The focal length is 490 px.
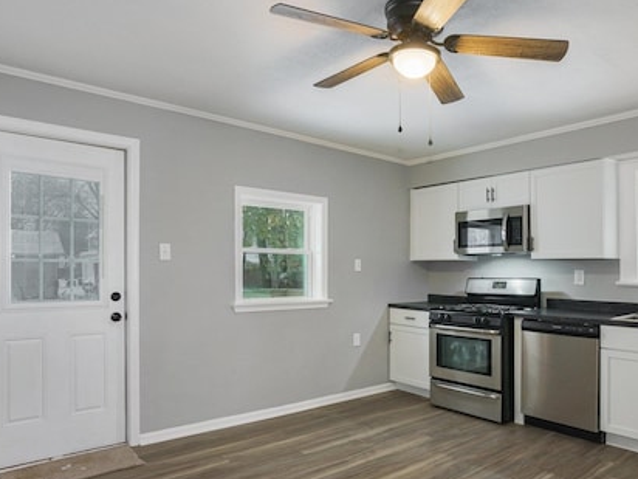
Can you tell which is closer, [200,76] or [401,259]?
[200,76]

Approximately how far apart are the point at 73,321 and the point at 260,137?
201 centimetres

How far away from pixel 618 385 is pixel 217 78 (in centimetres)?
337

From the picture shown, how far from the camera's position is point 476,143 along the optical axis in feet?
15.1

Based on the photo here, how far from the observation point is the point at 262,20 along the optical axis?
2.53 meters

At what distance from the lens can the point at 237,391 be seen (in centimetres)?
399

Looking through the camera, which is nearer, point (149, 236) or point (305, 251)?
point (149, 236)

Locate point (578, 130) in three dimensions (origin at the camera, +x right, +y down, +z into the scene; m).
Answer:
(2.15, -0.90, 3.92)

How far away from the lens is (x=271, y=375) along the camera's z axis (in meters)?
4.17

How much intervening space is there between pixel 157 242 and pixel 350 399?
2284mm

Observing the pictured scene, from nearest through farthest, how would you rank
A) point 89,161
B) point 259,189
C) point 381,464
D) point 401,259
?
point 381,464
point 89,161
point 259,189
point 401,259

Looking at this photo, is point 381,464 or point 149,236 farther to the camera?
point 149,236

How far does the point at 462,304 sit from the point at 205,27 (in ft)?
11.3

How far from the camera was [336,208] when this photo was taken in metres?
4.73

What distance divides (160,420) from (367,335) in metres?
2.07

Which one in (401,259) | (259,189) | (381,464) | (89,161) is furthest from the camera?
(401,259)

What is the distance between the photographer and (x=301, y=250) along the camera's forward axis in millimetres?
4582

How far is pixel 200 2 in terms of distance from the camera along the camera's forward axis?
2393mm

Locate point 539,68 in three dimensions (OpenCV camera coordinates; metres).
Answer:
(1.33, -1.02, 2.88)

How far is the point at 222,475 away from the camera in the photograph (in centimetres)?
298

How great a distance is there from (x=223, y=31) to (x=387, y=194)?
2856 millimetres

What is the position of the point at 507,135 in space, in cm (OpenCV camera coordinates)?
(169, -93, 430)

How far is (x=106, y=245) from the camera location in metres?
3.59
